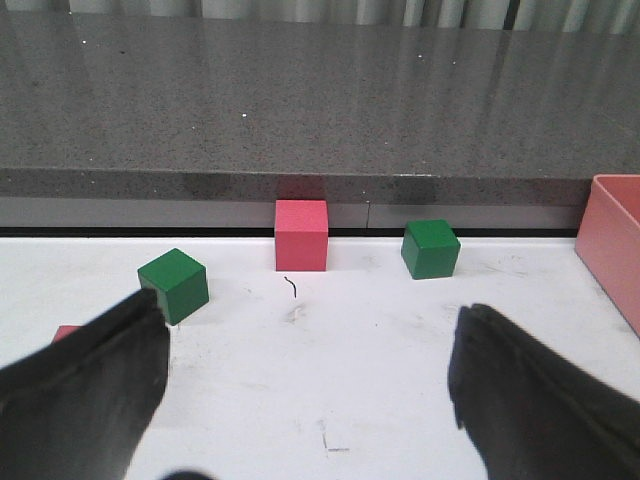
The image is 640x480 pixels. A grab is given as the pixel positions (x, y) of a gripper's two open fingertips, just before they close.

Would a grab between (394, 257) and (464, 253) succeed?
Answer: Yes

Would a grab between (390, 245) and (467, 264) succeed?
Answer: Yes

